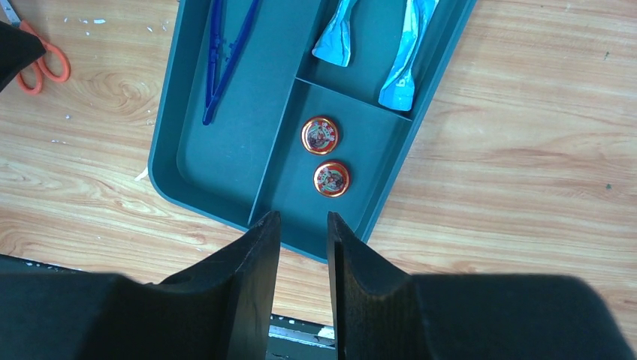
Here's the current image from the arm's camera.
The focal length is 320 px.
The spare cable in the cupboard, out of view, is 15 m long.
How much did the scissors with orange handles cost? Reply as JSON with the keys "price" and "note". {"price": null, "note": "The photo doesn't show what the scissors cost, so I can't tell."}
Tell me the distance from the viewpoint to the teal tray seen at (233, 157). around 23.6 centimetres
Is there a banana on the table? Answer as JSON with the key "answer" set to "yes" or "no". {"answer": "no"}
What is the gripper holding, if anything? Nothing
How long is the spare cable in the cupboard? 15 m
